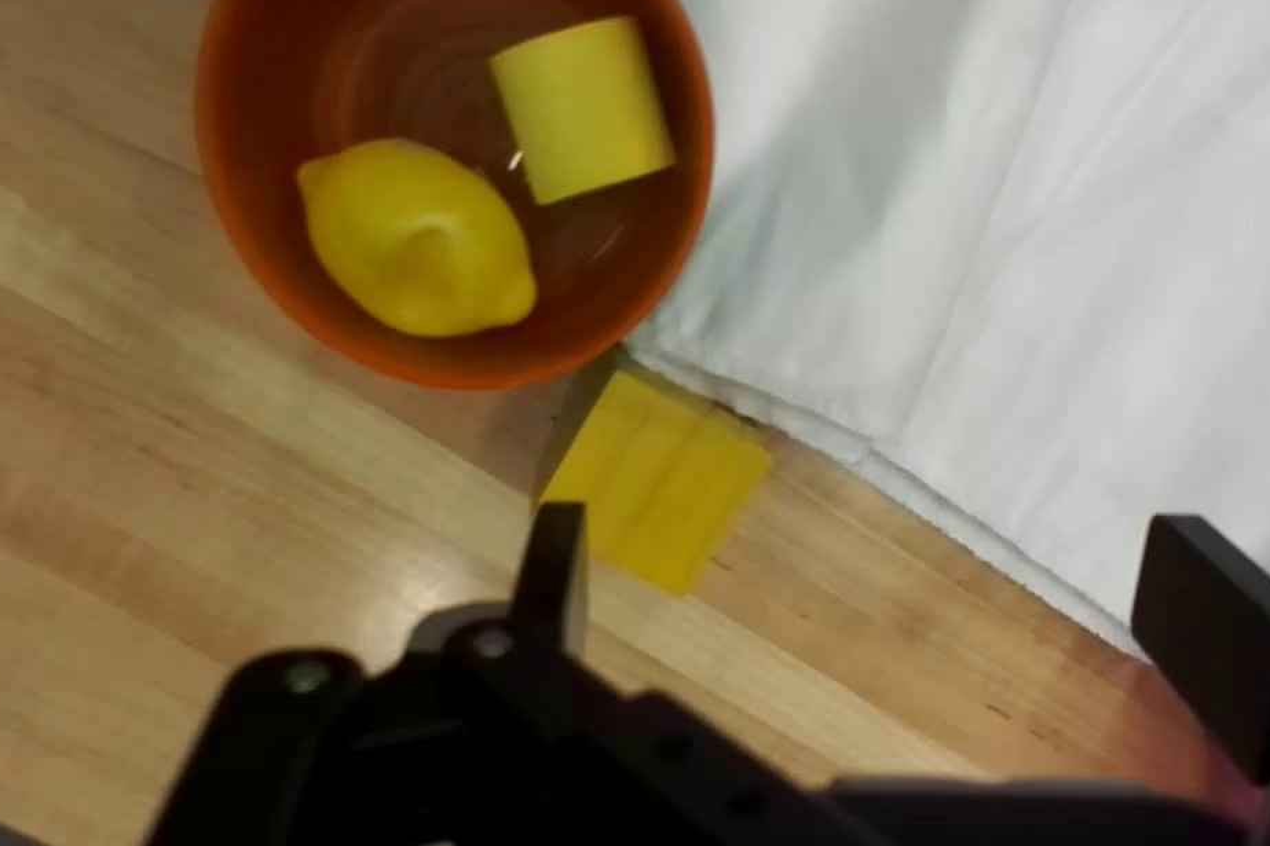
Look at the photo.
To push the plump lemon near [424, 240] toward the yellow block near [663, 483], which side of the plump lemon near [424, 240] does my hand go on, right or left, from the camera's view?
left
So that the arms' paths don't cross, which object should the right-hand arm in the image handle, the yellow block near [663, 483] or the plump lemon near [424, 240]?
the yellow block
